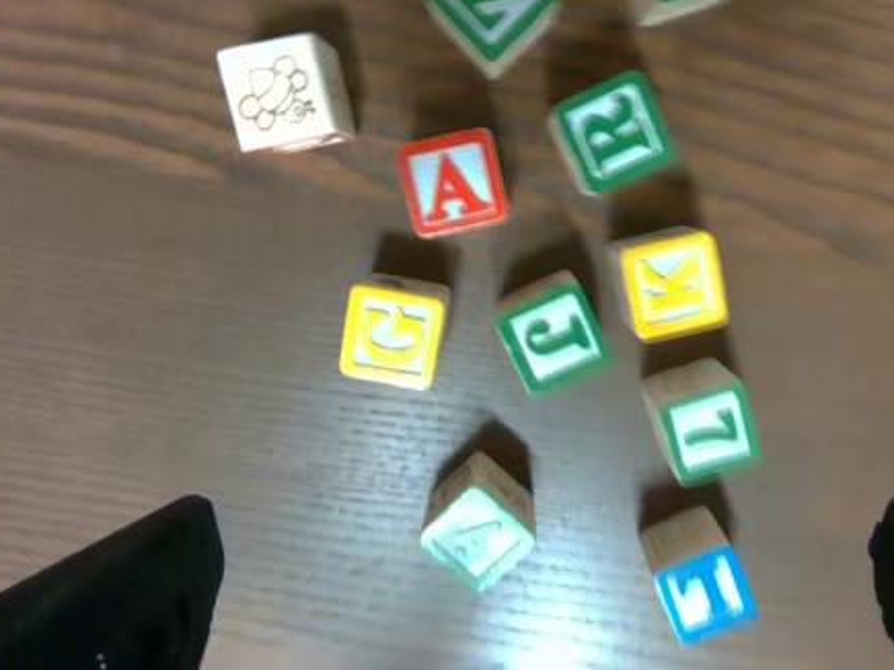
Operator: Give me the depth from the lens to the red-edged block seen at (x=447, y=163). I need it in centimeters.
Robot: About 20.6 centimeters.
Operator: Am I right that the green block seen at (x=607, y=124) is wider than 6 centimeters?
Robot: No.
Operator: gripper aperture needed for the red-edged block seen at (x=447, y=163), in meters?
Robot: About 0.030 meters.
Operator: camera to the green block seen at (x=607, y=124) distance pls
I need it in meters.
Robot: About 0.207 meters.
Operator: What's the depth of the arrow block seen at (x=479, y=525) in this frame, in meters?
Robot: About 0.227 meters.
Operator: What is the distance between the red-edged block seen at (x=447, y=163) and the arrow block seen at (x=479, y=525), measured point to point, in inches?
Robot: About 4.7 inches.
